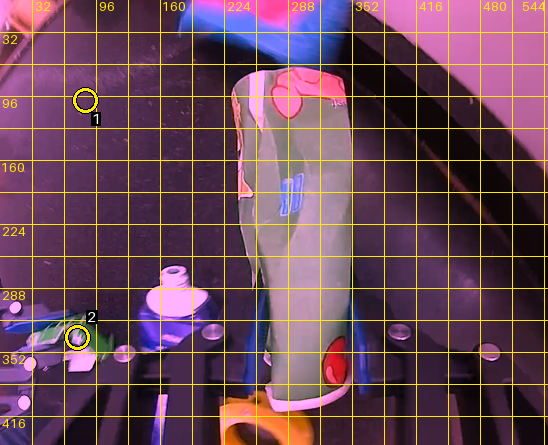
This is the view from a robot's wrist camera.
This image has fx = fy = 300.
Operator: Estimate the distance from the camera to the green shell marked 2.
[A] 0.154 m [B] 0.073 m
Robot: [A] 0.154 m
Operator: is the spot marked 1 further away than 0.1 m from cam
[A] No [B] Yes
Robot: [B] Yes
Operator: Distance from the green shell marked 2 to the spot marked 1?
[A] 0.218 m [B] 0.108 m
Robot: [A] 0.218 m
